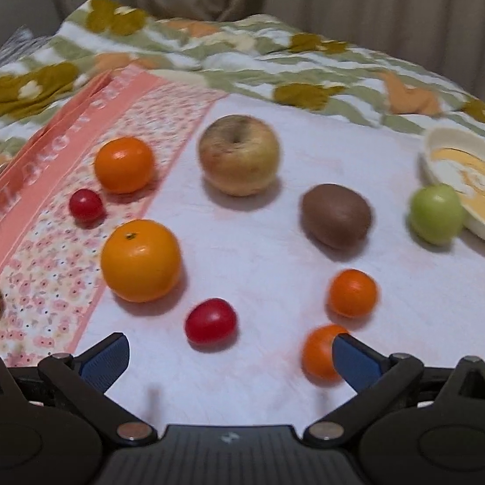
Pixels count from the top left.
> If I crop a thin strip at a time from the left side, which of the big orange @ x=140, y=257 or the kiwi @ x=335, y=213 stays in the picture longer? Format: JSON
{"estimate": "the kiwi"}
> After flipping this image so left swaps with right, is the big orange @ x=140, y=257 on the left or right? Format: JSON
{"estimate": "right"}
